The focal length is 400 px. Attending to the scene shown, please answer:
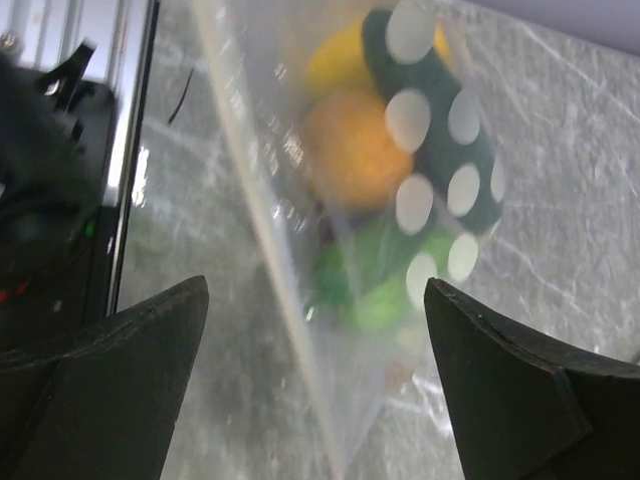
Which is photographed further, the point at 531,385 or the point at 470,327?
the point at 470,327

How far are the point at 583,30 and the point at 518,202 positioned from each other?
240 mm

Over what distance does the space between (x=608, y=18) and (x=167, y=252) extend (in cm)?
52.2

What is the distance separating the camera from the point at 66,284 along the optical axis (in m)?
0.25

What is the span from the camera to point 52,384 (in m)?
0.07

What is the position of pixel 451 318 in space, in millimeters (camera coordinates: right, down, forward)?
(39, 23, 115)

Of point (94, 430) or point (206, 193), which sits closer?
point (94, 430)

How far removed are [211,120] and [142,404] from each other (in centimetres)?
23.8

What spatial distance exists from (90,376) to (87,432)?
0.01 meters

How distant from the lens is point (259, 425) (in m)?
0.28

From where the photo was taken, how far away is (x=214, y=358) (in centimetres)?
27.9

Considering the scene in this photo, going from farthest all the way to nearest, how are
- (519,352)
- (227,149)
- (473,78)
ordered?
(473,78) → (227,149) → (519,352)

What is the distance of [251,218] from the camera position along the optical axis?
296mm

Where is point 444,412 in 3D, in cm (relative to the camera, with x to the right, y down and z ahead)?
(10.4, 14.4, 32.6)

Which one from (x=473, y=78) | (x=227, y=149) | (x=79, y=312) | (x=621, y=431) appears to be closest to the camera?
(x=621, y=431)

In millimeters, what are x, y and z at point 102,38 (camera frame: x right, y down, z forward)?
(-152, -141, 276)

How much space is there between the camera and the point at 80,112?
10.32 inches

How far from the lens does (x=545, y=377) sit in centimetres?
6.5

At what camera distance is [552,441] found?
0.06 metres

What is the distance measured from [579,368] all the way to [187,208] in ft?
0.86

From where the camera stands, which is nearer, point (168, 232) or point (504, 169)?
point (168, 232)

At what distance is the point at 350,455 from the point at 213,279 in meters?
0.17

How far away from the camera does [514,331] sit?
3.58 inches
